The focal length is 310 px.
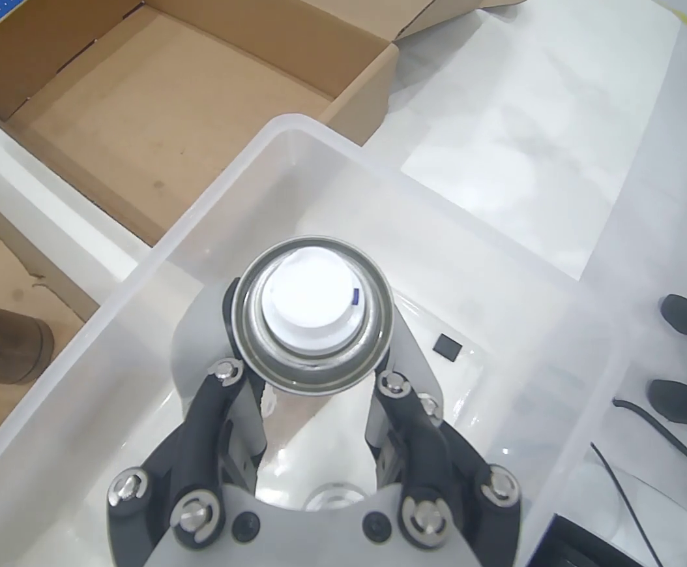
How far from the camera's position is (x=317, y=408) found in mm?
207

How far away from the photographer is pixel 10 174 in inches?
9.86

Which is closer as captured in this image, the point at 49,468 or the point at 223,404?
the point at 223,404

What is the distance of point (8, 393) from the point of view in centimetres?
18.9

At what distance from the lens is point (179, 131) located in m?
0.272

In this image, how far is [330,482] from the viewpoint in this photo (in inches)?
7.58

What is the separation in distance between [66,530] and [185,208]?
0.813 ft

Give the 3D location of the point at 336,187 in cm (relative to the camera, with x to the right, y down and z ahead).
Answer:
(-0.4, -5.5, 18.3)

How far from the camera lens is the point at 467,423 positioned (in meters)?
0.211

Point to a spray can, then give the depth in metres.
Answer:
[313, 322], 0.083 metres

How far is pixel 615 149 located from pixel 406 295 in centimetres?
24.6

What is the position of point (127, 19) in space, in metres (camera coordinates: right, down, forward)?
(-0.235, -0.293, 0.316)

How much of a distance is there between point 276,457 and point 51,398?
13.2cm

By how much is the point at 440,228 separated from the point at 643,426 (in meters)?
1.202

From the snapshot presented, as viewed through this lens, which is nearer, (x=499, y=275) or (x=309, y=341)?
(x=309, y=341)

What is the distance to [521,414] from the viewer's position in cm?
21.6

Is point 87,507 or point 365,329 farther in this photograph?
point 87,507

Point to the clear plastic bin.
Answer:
(206, 199)

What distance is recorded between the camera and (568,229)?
266 millimetres
